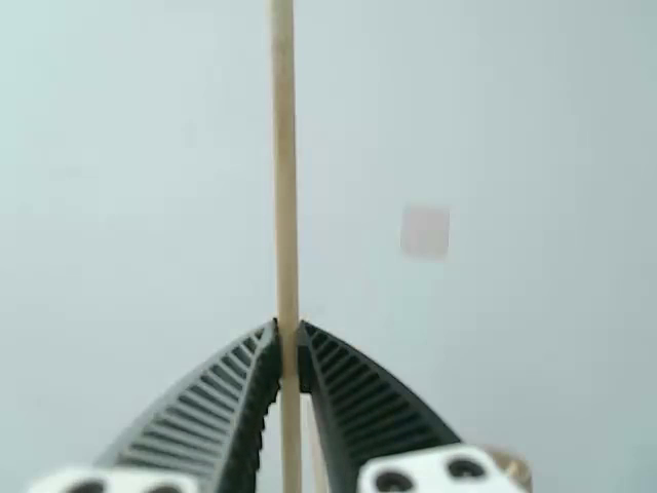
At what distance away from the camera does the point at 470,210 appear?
50.3 cm

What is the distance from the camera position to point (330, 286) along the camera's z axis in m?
0.50

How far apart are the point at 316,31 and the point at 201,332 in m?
0.33

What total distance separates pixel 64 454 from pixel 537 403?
0.50 metres

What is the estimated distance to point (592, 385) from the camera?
0.52 metres

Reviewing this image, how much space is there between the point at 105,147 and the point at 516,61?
1.418 ft

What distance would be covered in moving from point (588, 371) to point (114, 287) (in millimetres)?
521

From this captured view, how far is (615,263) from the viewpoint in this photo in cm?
51.7

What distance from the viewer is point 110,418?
0.47m

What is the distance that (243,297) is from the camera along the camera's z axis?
487 millimetres

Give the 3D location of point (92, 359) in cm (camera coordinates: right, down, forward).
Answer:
(-23.7, 11.2, 46.9)

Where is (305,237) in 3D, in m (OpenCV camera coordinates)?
(-0.024, -0.012, 0.495)

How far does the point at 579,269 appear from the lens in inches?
20.30

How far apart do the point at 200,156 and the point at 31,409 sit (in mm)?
304

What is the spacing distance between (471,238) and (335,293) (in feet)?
0.53

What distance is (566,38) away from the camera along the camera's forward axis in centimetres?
48.6

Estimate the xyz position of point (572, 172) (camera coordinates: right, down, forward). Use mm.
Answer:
(265, -83, 504)

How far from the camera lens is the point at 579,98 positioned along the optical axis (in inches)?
19.43
